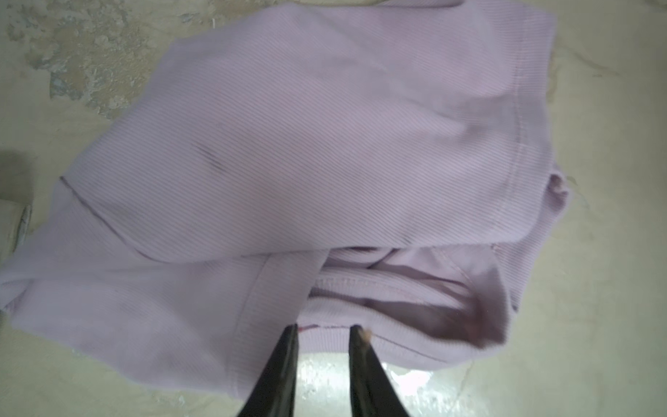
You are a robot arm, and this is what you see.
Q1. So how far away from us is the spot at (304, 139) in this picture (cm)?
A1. The camera sees the spot at (304, 139) at a depth of 11.4 centimeters.

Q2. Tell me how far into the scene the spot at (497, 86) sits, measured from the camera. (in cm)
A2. The camera sees the spot at (497, 86) at a depth of 15.1 centimeters.

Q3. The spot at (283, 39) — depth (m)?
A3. Relative to the camera, the spot at (283, 39) sits at a depth of 0.116 meters.

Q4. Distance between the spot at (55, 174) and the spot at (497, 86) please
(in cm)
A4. In the real scene, the spot at (55, 174) and the spot at (497, 86) are separated by 28.9 centimeters, point to point.

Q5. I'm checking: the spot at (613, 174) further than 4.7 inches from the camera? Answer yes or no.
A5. yes

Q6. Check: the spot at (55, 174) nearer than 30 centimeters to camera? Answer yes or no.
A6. yes

